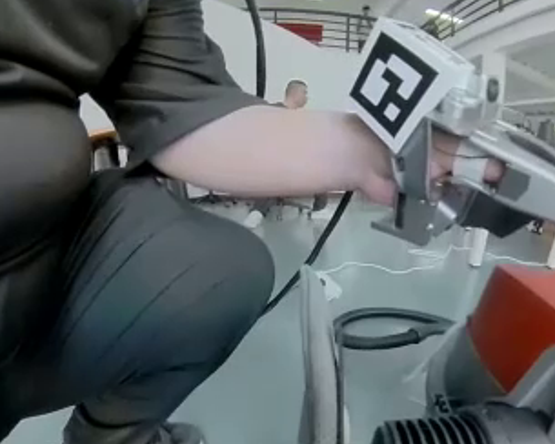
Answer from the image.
The z-distance from the camera to the spot at pixel (423, 277) is 1.180 metres.
The z-distance from the camera to the spot at pixel (335, 288) is 1.069 metres.
The z-distance from the camera to the spot at pixel (321, 86) is 4.079 metres.
